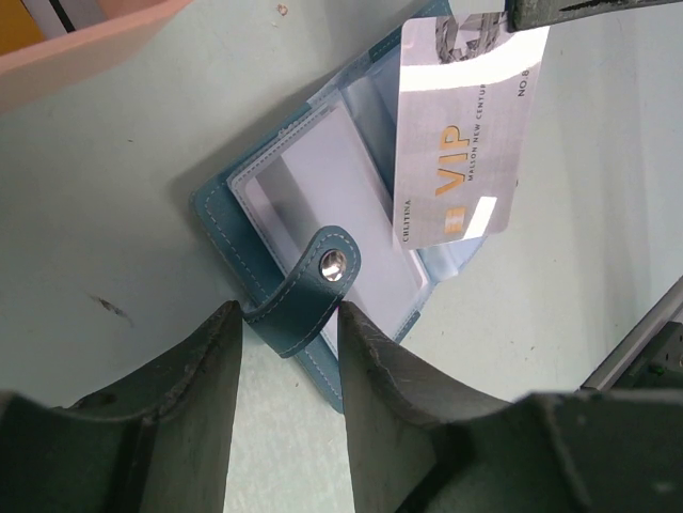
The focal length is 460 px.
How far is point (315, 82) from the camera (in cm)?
17.0
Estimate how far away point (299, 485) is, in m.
0.173
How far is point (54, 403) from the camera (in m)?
0.122
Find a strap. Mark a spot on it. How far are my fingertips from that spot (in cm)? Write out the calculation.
Where the fingertips would meet: at (287, 313), depth: about 14.9 cm
Strap: at (291, 315), depth: about 13.9 cm
Forward = object depth - fingertip depth = 13.9 - 14.9 = -1.0 cm
Right of the fingertips: about 0.1 cm
Down from the fingertips: about 0.0 cm
Total distance = sqrt(forward^2 + right^2 + down^2) = sqrt((-1.0)^2 + 0.1^2 + 0.0^2) = 1.0 cm
